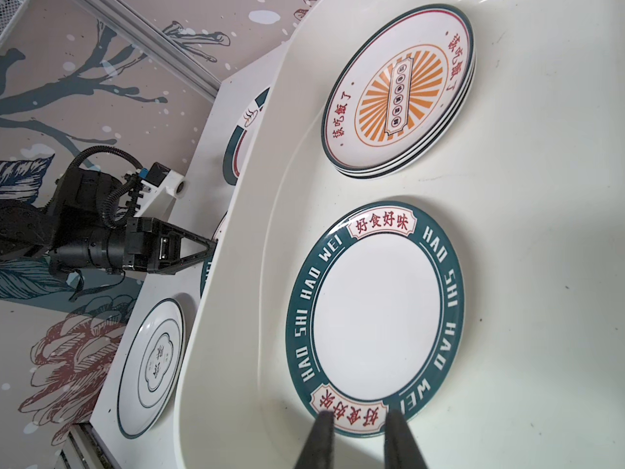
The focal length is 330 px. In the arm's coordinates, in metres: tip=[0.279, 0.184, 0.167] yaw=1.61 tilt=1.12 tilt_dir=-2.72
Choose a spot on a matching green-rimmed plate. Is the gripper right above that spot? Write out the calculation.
Matching green-rimmed plate: pixel (374, 318)
Going straight down, the gripper lands at: (508, 430)
Offset right in the image ≈ -0.087 m
Offset up in the image ≈ 0.078 m
Image right, in the arm's axes = (cos(yaw), sin(yaw)) = (cos(1.61), sin(1.61)) = (-0.039, 0.999)
Image up, in the arm's axes = (-sin(yaw), cos(yaw)) = (-0.999, -0.039)
Move = offset right × image right + offset up × image up = -0.087 × (-0.039, 0.999) + 0.078 × (-0.999, -0.039) = (-0.075, -0.090) m
New position = tip + move = (0.279, 0.184) + (-0.075, -0.090) = (0.204, 0.094) m
Distance to move = √((-0.075)² + (-0.090)²) = 0.117 m
Lined up (within 0.02 m)? 0.117 ≥ 0.02, so no
